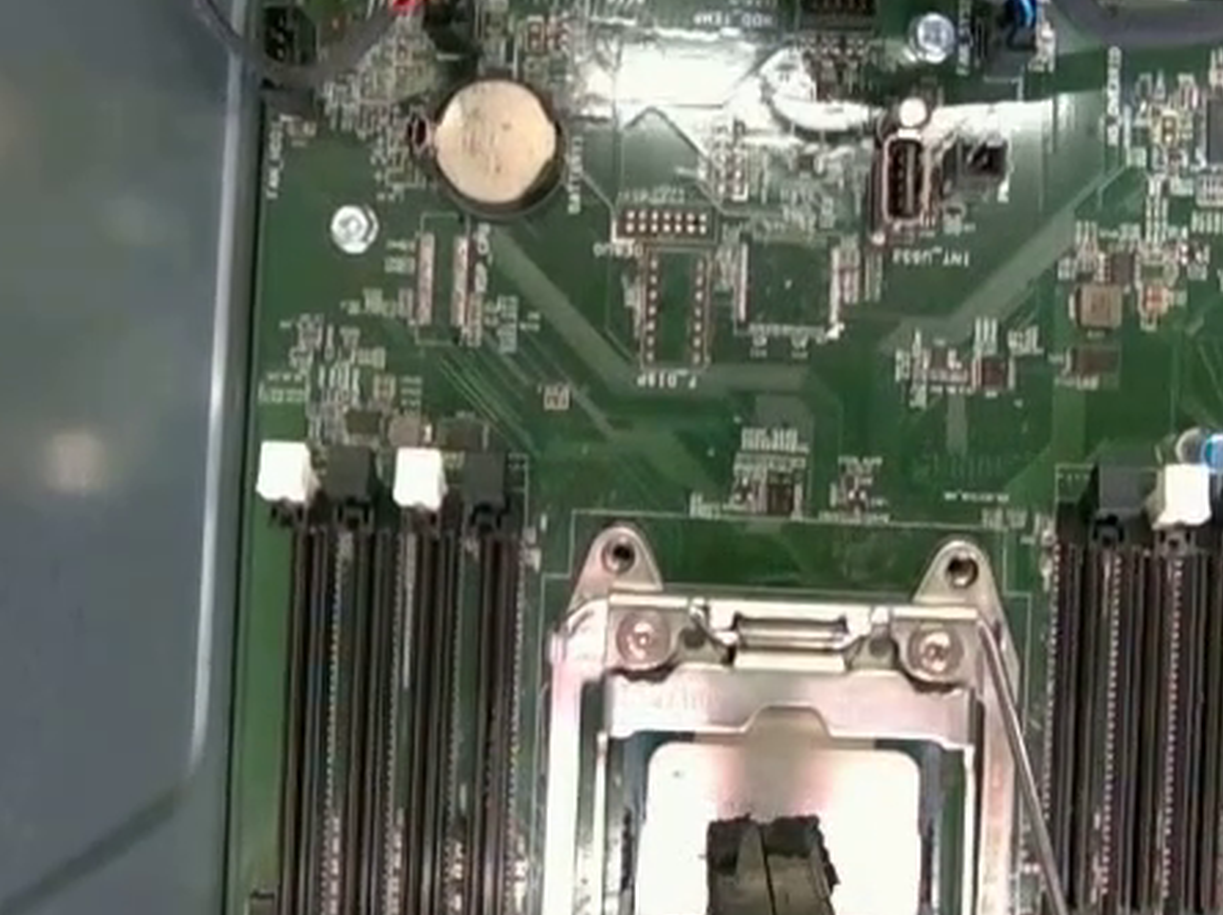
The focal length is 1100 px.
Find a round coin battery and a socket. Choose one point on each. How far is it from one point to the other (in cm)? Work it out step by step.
Round coin battery: at (496, 147), depth ≈ 17.5 cm
Socket: at (770, 652), depth ≈ 17.2 cm
Gap across the image ≈ 9.2 cm
Depth gap = 17.5 - 17.2 = 0.3 cm
Distance = √(gap across the image² + depth gap²) = √(9.2² + 0.3²) = 9.2 cm
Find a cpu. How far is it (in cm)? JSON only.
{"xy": [880, 844], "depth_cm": 17.0}
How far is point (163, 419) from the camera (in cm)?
15.8
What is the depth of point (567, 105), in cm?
18.1
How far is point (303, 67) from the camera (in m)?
0.167
